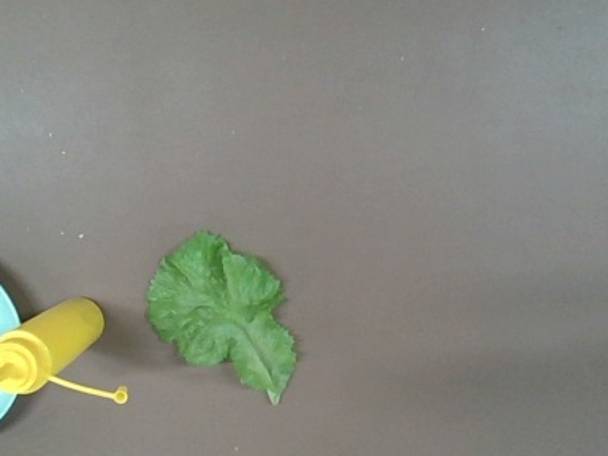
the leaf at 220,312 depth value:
0.556 m.
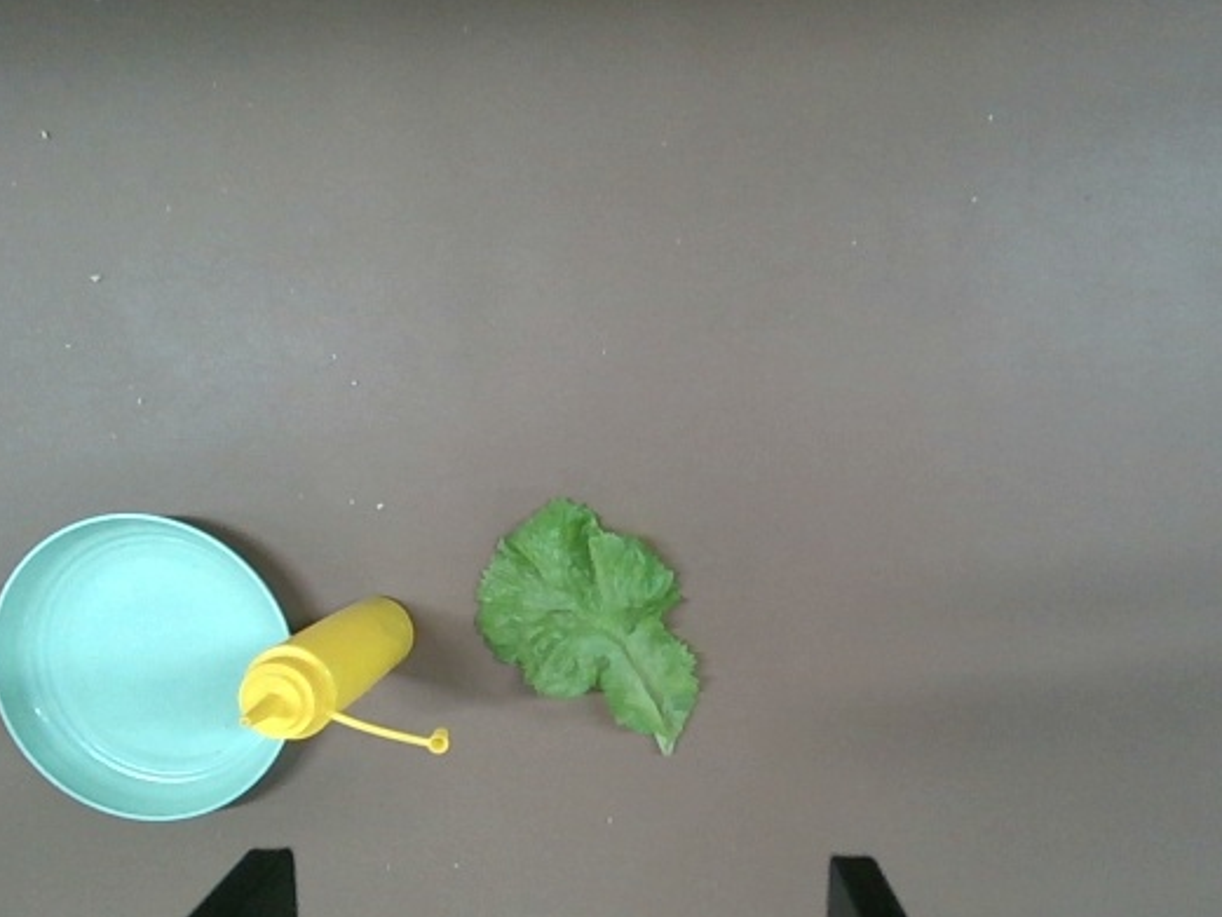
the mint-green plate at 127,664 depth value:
0.583 m.
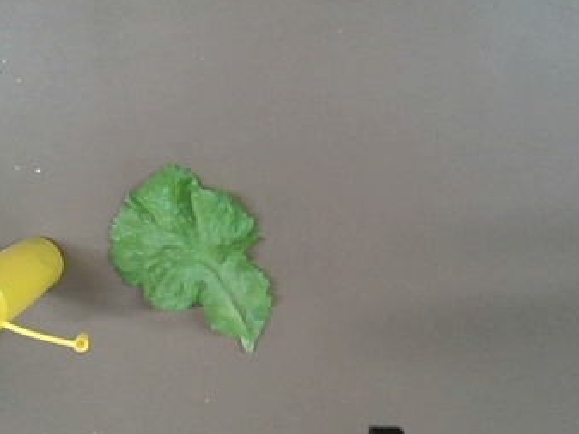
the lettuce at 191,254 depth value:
0.558 m.
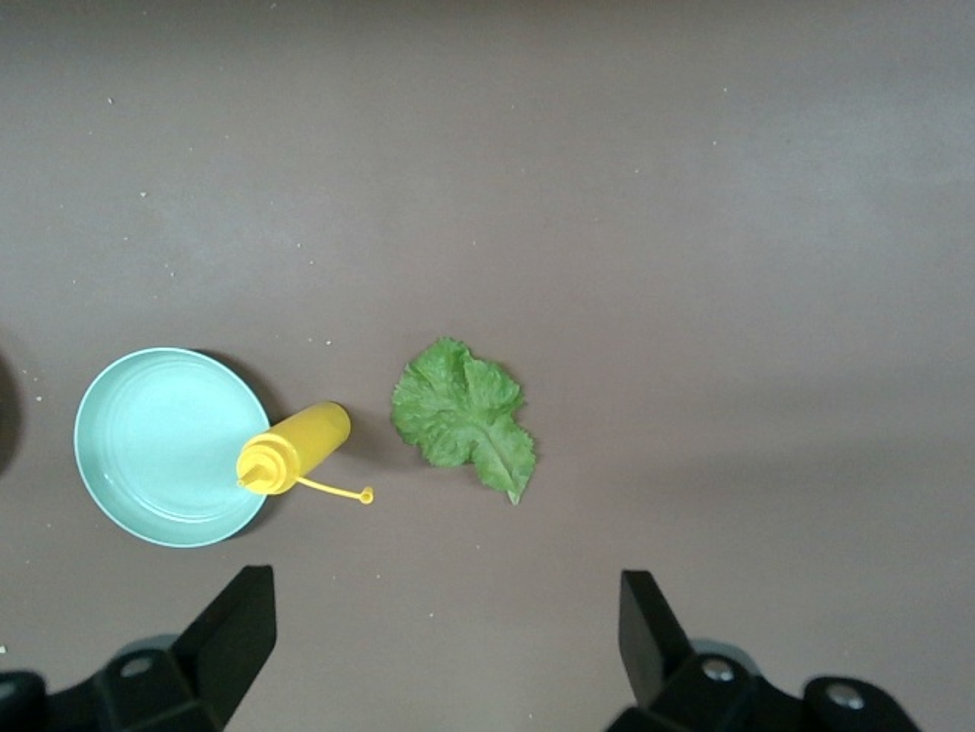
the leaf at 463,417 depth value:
0.557 m.
